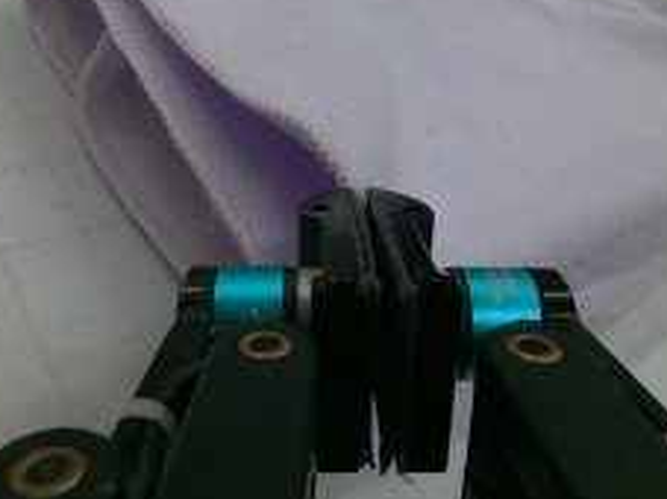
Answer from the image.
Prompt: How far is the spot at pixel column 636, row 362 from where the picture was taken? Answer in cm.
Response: 20.2 centimeters.

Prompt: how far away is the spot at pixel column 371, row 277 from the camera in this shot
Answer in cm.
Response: 8.4 centimeters.

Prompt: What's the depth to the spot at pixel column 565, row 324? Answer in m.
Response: 0.082 meters.

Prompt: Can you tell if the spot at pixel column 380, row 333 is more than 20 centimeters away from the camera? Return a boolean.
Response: False

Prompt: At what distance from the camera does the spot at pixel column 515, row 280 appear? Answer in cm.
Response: 8.5 centimeters.

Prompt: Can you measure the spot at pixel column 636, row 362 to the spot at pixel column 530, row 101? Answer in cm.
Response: 10.1 centimeters.

